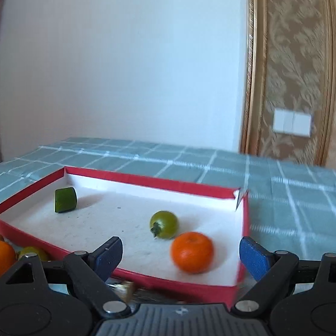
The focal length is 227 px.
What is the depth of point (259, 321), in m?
0.05
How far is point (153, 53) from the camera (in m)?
0.78
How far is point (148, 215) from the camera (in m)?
0.30
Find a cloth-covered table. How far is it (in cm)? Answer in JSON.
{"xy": [319, 202], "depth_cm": 36.7}
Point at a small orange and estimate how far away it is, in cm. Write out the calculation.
Location: (192, 251)
Edge pixels: (170, 252), (214, 252)
Size in the image = 214 - 170 = 44 px
Actual size ~ 4.2 cm
Depth = focal length * actual size / size in the image = 227 * 4.2 / 44 = 21.7 cm
